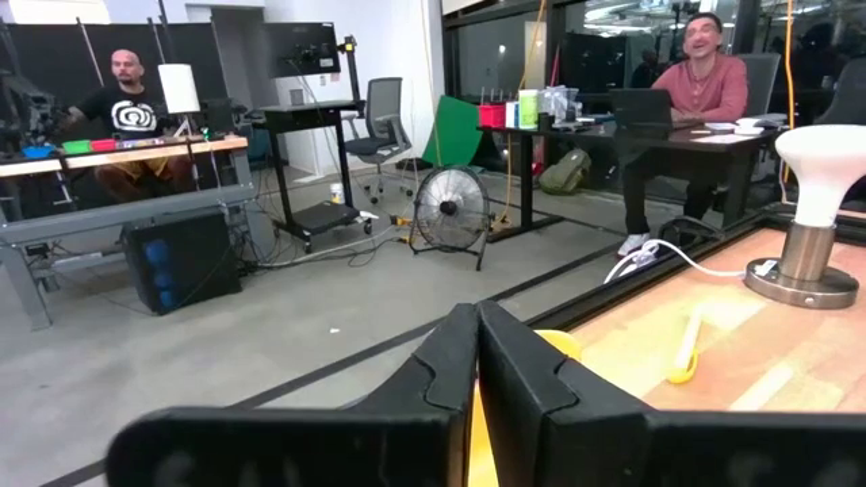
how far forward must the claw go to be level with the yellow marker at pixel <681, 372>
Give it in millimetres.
211 millimetres

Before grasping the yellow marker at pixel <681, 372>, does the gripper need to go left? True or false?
false

